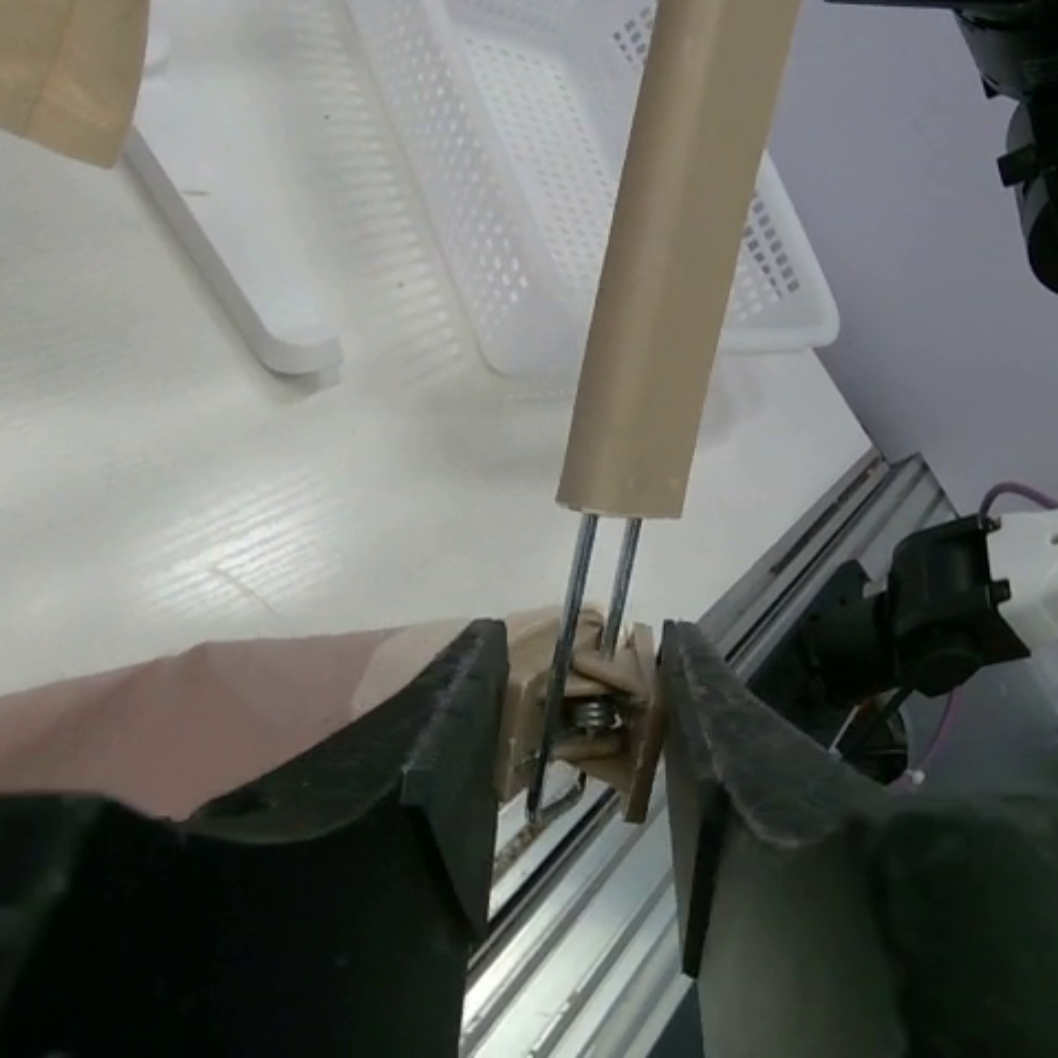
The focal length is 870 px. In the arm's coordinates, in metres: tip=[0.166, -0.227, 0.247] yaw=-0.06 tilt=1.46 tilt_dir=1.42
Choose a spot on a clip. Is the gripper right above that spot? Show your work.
Clip: at (596, 724)
Spot straight below the gripper: (188, 851)
Gap right in the picture ≈ -0.007 m, after correcting for the viewing angle (in raw pixels, the point is right of the landing spot)
Gap up in the picture ≈ -0.021 m, after correcting for the viewing angle (in raw pixels, the point is above the landing spot)
Picture right, in the arm's axes = (cos(yaw), sin(yaw)) = (cos(-0.06), sin(-0.06)) = (0.998, -0.060)
Picture up, in the arm's axes = (-sin(yaw), cos(yaw)) = (0.060, 0.998)
Move = gap right × picture right + gap up × picture up = -0.007 × (0.998, -0.060) + (-0.021) × (0.060, 0.998) = (-0.008, -0.021) m
Goal = tip + move = (0.166, -0.227) + (-0.008, -0.021) = (0.158, -0.248) m
Distance to move = √((-0.008)² + (-0.021)²) = 0.022 m
Lined up (within 0.02 m)? 0.022 ≥ 0.02, so no
